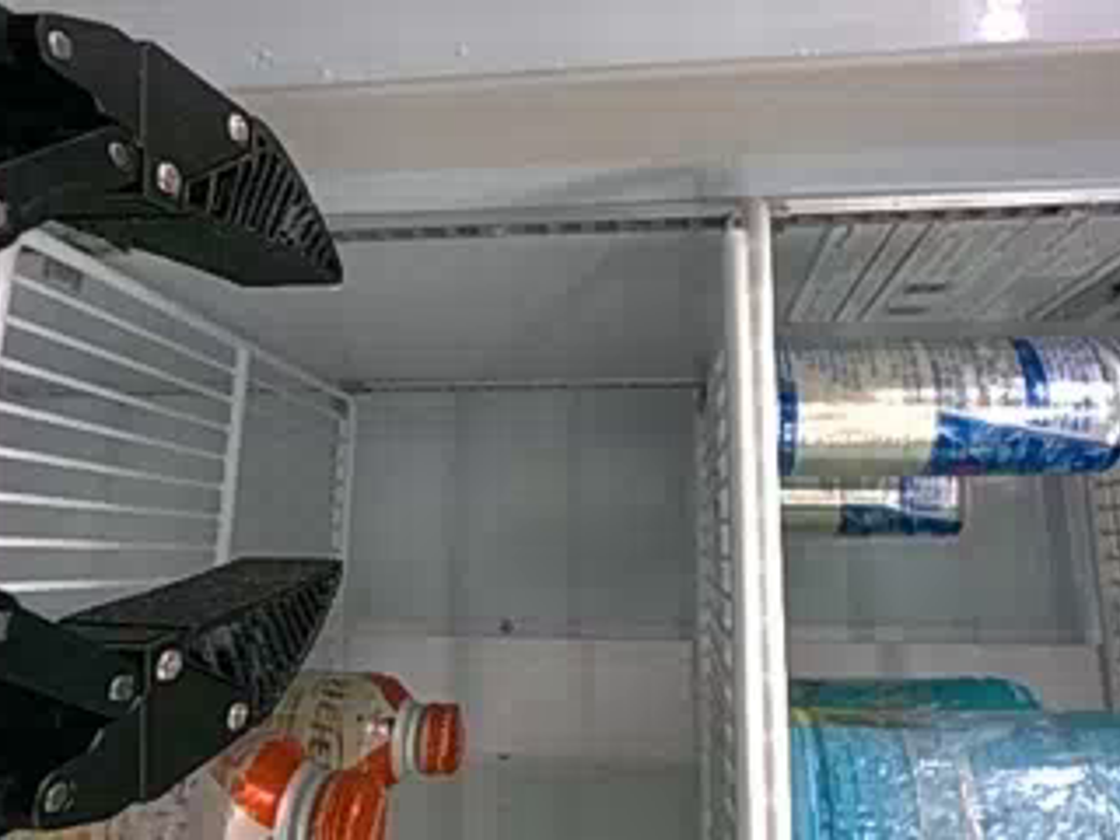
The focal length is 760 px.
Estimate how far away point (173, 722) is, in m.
0.117
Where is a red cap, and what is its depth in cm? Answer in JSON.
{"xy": [348, 792], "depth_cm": 29.8}
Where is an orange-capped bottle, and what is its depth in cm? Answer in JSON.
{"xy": [351, 715], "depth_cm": 40.6}
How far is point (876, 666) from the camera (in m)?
0.534
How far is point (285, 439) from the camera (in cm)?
56.3
